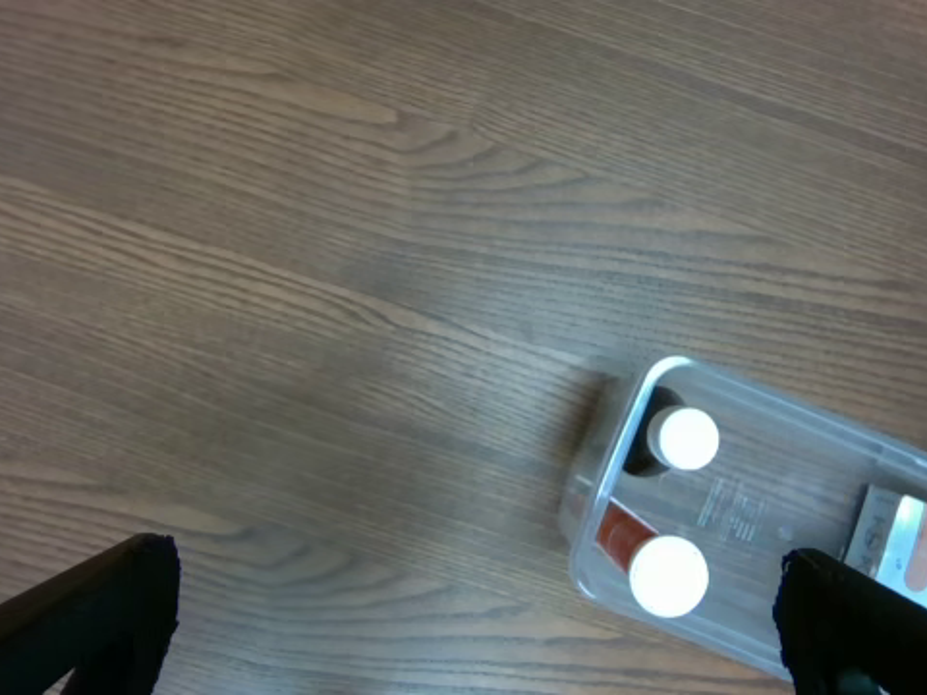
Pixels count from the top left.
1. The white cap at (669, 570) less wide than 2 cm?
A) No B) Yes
A
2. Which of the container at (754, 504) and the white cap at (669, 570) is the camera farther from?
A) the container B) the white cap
A
